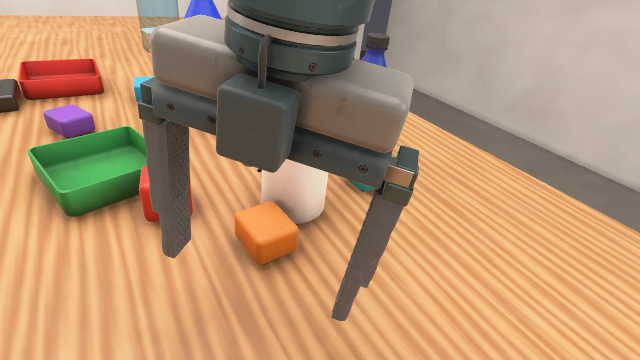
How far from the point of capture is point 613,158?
2.154m

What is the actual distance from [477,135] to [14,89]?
254.2cm

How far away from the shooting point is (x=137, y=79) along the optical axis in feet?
2.160

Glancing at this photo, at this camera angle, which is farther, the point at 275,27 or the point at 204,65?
the point at 204,65

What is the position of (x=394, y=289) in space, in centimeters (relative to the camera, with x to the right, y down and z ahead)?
(7.2, 10.5, 34.7)

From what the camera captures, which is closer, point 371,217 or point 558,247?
point 371,217

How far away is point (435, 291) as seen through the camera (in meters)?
0.350

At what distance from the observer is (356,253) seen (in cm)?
22.6

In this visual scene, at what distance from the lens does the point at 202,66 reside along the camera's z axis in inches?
6.77

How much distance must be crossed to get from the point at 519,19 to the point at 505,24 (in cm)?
9.9

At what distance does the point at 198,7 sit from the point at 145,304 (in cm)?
40.8

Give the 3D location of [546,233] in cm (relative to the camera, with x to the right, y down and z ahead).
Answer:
(28.1, 6.6, 44.8)

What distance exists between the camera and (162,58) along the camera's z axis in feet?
0.576

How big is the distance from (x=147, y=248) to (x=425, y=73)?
3.194 m

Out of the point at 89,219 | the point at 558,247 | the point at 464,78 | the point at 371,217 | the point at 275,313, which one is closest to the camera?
the point at 371,217

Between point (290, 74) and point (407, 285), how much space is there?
0.264 meters

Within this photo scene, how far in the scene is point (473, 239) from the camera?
42.3 centimetres

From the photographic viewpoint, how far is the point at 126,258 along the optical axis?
0.345m

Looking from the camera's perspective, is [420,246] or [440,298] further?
[420,246]

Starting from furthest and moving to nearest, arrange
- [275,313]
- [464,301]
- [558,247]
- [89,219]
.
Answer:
1. [558,247]
2. [89,219]
3. [464,301]
4. [275,313]

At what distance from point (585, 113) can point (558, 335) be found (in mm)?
2441

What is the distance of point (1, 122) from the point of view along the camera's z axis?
0.542 meters

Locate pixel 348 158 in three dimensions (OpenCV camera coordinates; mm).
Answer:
(14, -11, 178)
